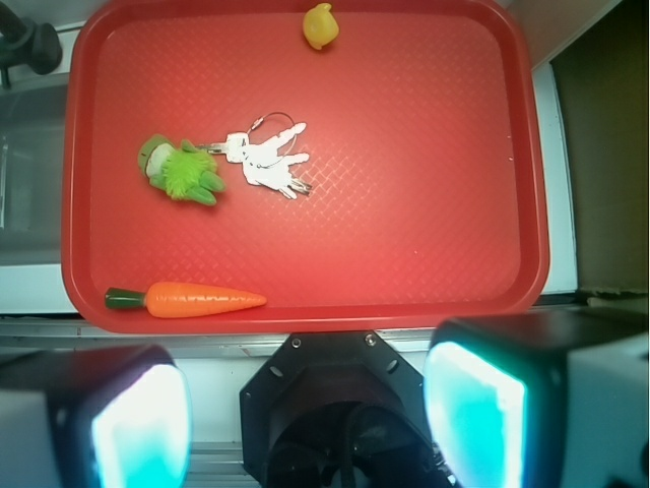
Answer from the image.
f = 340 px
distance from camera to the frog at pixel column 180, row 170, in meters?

around 0.254 m

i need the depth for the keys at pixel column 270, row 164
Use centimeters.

around 28.7 cm

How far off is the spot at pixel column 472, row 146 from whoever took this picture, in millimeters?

around 295 mm

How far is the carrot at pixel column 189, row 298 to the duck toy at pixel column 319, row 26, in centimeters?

around 25.3 cm

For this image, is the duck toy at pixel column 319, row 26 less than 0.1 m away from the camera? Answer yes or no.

no

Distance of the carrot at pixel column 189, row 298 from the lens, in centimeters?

around 26.3 cm

